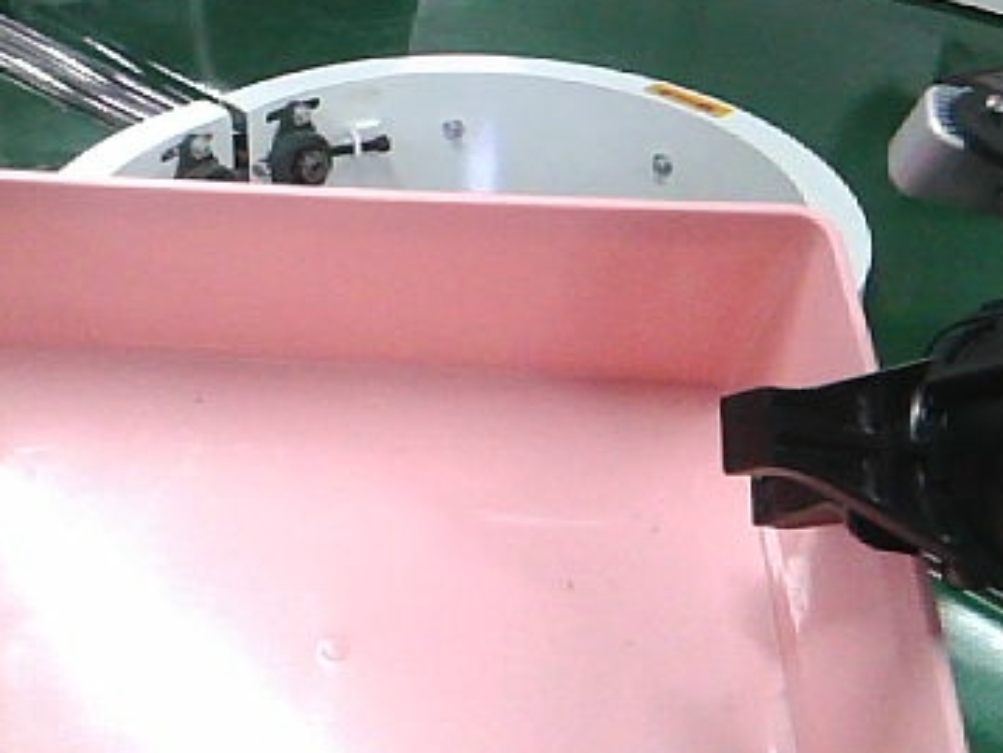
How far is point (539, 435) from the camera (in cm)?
51.5
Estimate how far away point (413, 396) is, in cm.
52.4
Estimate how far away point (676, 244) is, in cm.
47.1
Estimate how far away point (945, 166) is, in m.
0.357
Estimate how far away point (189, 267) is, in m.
0.484
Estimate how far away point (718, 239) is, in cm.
46.8
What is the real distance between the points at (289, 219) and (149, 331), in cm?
8.6
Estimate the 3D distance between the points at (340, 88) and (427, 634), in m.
0.839
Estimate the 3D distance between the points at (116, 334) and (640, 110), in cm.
79.6
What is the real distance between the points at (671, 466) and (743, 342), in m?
0.053
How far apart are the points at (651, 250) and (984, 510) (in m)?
0.153
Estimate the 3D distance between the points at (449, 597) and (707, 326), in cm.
13.5
